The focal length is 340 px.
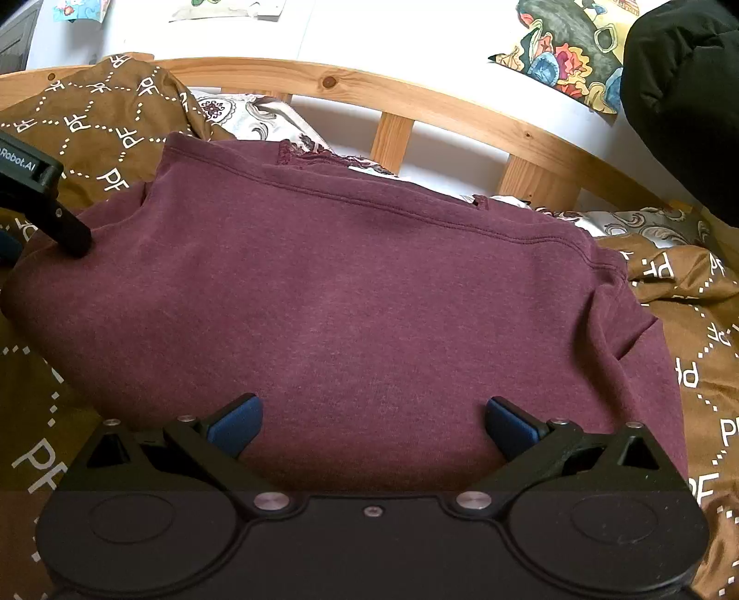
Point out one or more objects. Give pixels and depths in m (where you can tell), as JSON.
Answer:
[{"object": "patterned sheet", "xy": [250, 113], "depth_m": 0.387}, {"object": "wooden bed rail", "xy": [416, 106], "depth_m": 0.403}, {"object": "colourful cushion", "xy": [568, 51], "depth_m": 0.360}, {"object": "maroon garment", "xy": [360, 296]}]

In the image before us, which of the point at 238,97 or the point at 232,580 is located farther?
the point at 238,97

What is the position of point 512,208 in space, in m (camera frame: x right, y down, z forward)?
(0.123, -0.097, 0.278)

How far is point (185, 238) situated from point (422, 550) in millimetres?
228

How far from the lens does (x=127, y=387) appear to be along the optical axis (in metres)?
0.126

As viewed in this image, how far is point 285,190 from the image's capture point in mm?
259

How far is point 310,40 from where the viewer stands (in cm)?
41.7

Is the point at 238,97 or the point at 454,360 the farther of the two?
the point at 238,97

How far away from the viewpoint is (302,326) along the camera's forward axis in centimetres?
17.4

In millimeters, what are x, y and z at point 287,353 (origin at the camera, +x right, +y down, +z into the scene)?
(-41, 17, 160)

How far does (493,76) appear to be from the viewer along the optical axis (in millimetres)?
412

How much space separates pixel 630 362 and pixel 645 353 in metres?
0.020

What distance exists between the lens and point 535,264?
22.8 cm

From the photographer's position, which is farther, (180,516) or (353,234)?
(353,234)

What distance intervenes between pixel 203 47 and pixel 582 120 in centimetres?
66.7

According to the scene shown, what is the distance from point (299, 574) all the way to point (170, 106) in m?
0.449

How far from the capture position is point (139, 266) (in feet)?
0.582

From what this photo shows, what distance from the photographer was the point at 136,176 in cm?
26.2
